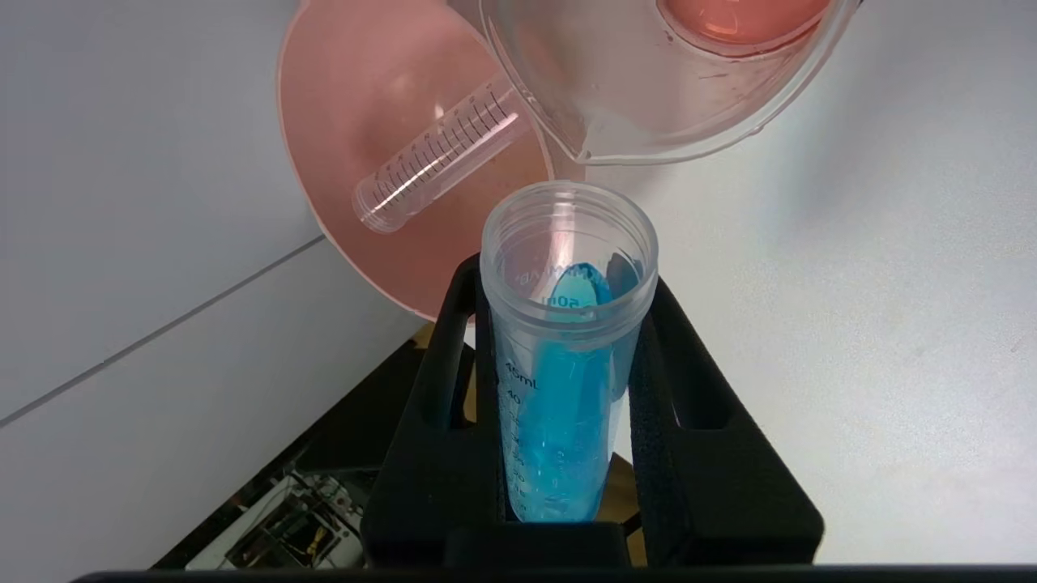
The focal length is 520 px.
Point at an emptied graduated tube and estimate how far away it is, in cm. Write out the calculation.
Location: (484, 124)
Endpoints: (422, 133), (458, 181)
Size in pixels = √((458 − 422)² + (181 − 133)²) = 60 px
Physical size ≈ 2.7 cm
Depth = focal length × physical size / size in pixels = 520 × 2.7 / 60 = 23.4 cm
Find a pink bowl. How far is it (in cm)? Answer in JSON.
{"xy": [386, 59], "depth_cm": 24.6}
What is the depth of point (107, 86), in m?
0.23
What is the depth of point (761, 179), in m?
0.22
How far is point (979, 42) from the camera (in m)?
0.16
